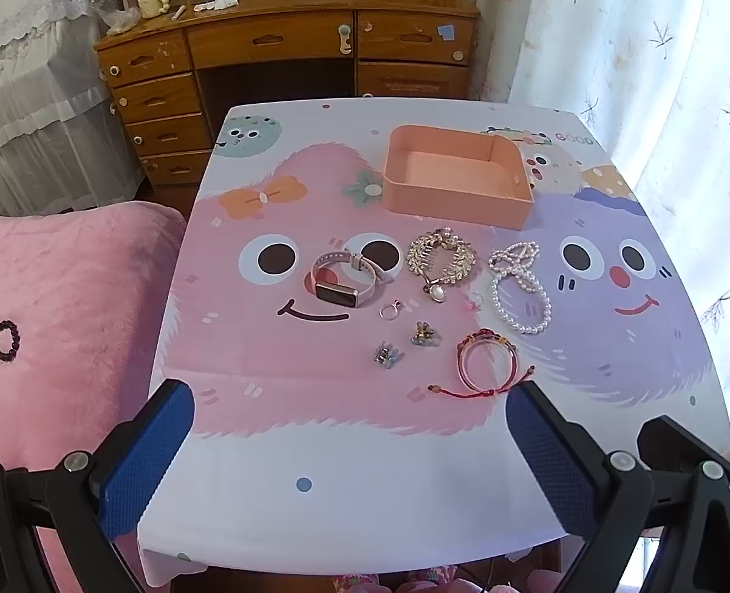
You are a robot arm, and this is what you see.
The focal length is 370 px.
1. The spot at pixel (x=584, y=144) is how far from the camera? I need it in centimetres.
about 54.3 centimeters
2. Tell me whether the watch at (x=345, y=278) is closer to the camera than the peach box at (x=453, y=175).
yep
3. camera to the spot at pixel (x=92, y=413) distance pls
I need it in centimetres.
about 44.2 centimeters
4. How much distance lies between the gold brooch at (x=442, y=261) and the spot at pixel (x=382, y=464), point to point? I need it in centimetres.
about 22.2 centimeters
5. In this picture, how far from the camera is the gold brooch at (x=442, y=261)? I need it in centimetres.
about 40.2 centimeters
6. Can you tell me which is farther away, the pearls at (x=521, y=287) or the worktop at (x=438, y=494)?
the pearls
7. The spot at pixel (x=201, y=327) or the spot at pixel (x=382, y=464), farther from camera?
the spot at pixel (x=201, y=327)
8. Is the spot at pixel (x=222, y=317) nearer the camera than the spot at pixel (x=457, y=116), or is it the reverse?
the spot at pixel (x=222, y=317)
